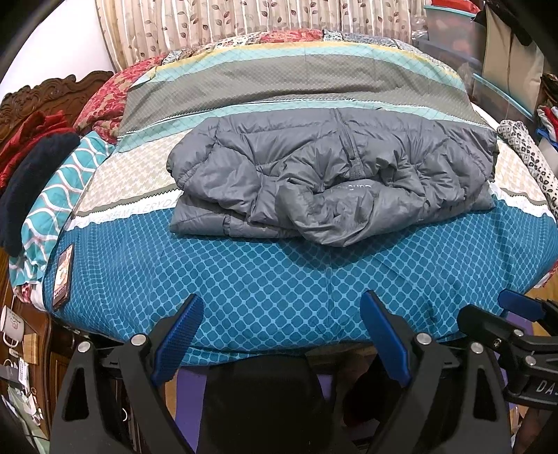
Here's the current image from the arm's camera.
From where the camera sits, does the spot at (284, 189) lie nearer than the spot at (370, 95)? Yes
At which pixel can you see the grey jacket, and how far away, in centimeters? (331, 182), 24 centimetres
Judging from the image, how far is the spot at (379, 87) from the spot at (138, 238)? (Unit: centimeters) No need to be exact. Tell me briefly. About 78 centimetres.
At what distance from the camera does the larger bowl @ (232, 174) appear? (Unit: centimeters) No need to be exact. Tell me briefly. I can't see the larger bowl here.
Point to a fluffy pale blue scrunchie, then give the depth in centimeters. This photo doesn't show any fluffy pale blue scrunchie.
